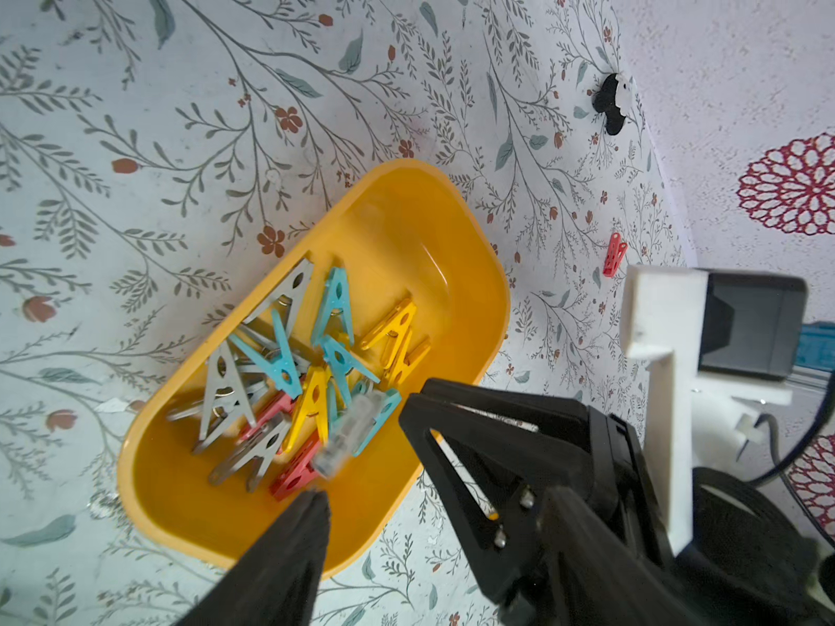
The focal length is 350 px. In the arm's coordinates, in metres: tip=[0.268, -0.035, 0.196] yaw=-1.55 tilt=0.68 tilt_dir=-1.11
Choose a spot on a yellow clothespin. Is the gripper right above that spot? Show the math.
Yellow clothespin: at (393, 327)
Where the gripper would land: (291, 352)
Error right in the picture ≈ 0.081 m
Error up in the picture ≈ 0.001 m
Picture right, in the arm's axes = (cos(yaw), sin(yaw)) = (cos(-1.55), sin(-1.55)) = (0.021, -1.000)
Picture up, in the arm's axes = (-sin(yaw), cos(yaw)) = (1.000, 0.021)
Move = error right × picture right + error up × picture up = 0.081 × (0.021, -1.000) + 0.001 × (1.000, 0.021) = (0.003, -0.081) m
Target = tip + move = (0.268, -0.035) + (0.003, -0.081) = (0.271, -0.116) m
Length of the move = √(0.003² + (-0.081)²) = 0.081 m
Lined up (within 0.02 m)? 0.081 ≥ 0.02, so no
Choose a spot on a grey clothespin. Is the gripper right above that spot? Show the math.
Grey clothespin: at (261, 446)
Where the gripper would land: (291, 352)
Error right in the picture ≈ -0.021 m
Error up in the picture ≈ -0.058 m
Picture right, in the arm's axes = (cos(yaw), sin(yaw)) = (cos(-1.55), sin(-1.55)) = (0.021, -1.000)
Picture up, in the arm's axes = (-sin(yaw), cos(yaw)) = (1.000, 0.021)
Move = error right × picture right + error up × picture up = -0.021 × (0.021, -1.000) + (-0.058) × (1.000, 0.021) = (-0.058, 0.020) m
Target = tip + move = (0.268, -0.035) + (-0.058, 0.020) = (0.210, -0.015) m
Length of the move = √((-0.058)² + 0.020²) = 0.061 m
Lined up (within 0.02 m)? 0.061 ≥ 0.02, so no
